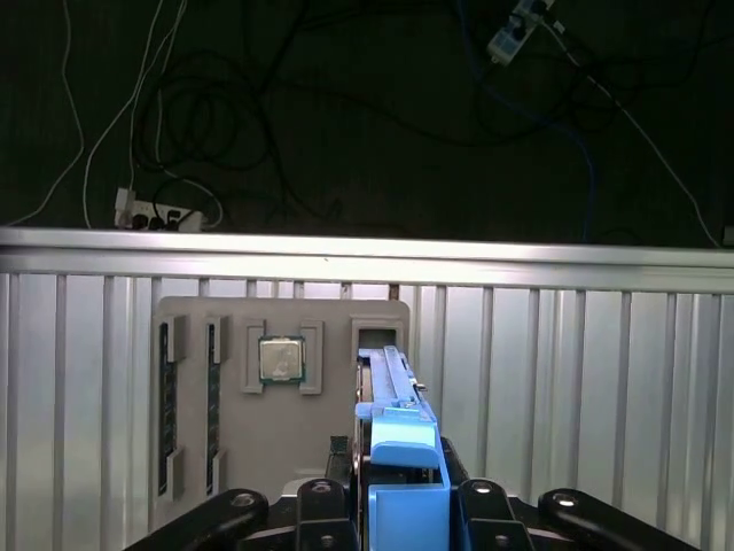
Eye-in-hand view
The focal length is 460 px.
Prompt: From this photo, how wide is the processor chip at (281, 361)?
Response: Approx. 3.7 centimetres

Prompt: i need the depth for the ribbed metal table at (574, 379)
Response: Approx. 38.5 centimetres

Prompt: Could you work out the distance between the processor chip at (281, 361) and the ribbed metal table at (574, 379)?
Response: Approx. 24.7 centimetres

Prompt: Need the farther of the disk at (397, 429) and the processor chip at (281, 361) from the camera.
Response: The processor chip

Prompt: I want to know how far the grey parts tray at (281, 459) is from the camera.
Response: Approx. 37.5 centimetres

